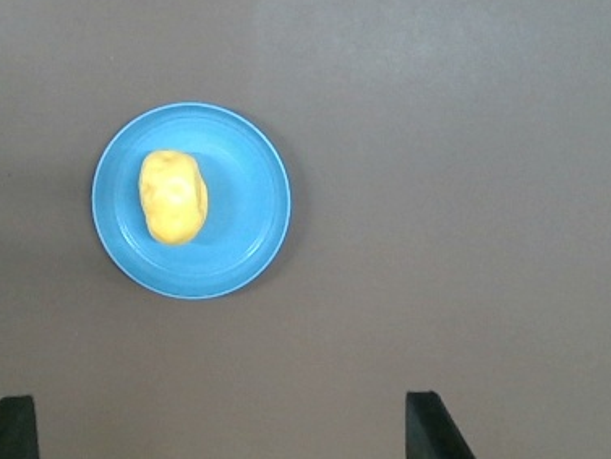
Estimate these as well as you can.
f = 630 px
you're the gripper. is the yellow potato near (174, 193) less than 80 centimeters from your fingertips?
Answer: yes
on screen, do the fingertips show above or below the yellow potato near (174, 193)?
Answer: below
